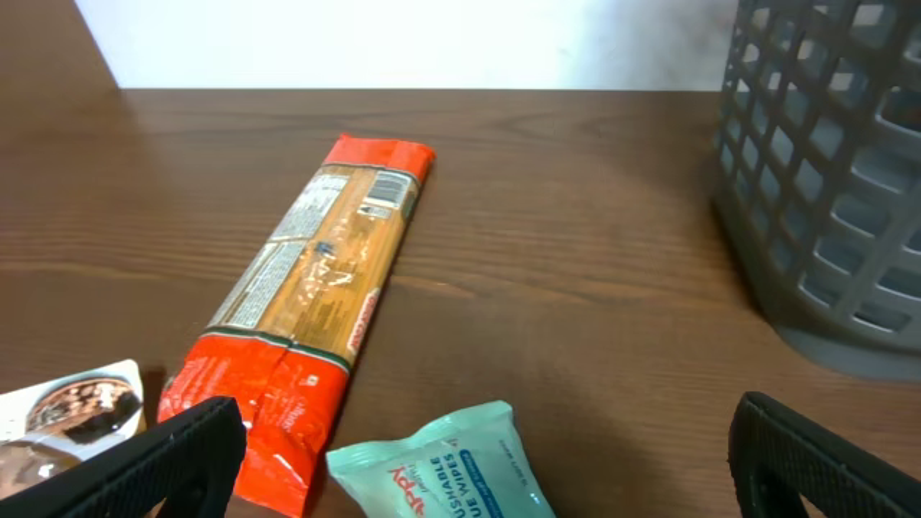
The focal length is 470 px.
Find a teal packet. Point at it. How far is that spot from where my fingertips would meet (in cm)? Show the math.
Where the fingertips would meet: at (459, 425), depth ≈ 9.5 cm
Teal packet: at (452, 474), depth ≈ 17.9 cm
Forward = object depth − fingertip depth = 17.9 − 9.5 = 8.4 cm
Right of the fingertips ≈ -0.3 cm
Down from the fingertips ≈ 4.8 cm
Total distance = √(forward² + right² + down²) = √(8.4² + (-0.3)² + 4.8²) = 9.7 cm
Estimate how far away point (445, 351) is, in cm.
27.1
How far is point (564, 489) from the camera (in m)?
0.21
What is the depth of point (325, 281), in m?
0.28
